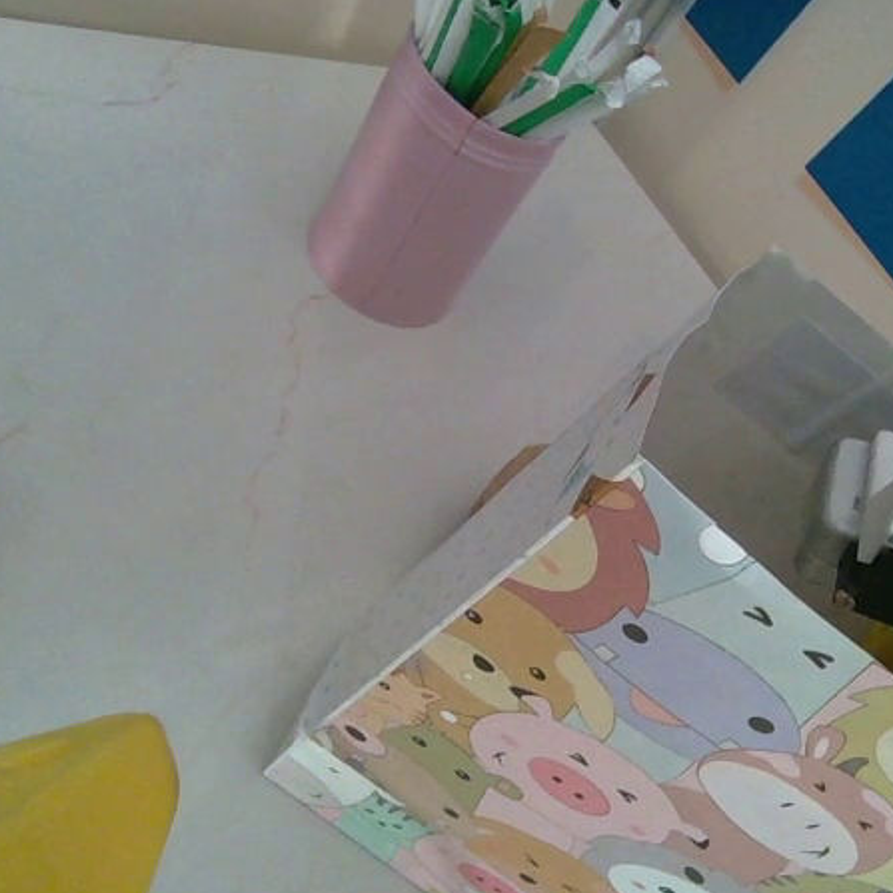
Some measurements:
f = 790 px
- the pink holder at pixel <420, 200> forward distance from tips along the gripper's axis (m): 0.387
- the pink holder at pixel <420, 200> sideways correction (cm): left 7.7
